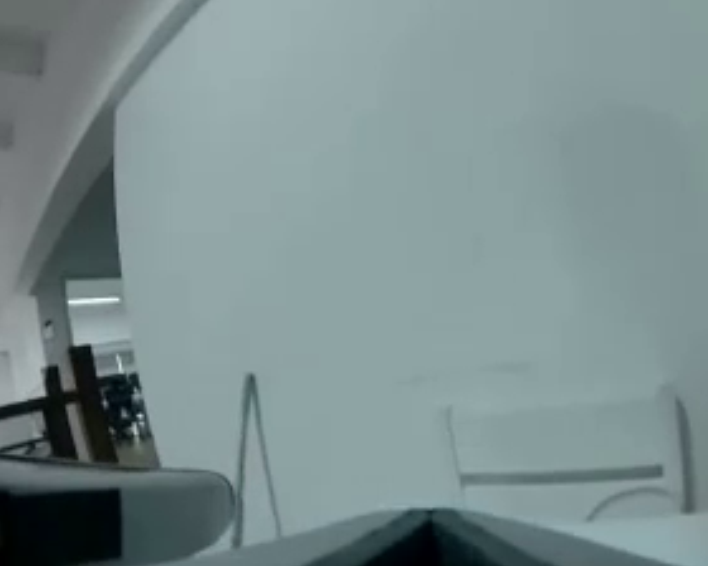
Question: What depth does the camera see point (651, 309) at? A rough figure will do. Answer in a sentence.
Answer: The camera depth at point (651, 309) is 16 inches.

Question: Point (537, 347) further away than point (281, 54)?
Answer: no

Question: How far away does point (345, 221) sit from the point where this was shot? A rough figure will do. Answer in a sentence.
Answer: In camera coordinates, point (345, 221) has a depth of 28 inches.

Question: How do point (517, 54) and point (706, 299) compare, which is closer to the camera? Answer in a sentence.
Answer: For point (517, 54) versus point (706, 299), closer to the camera is point (706, 299).

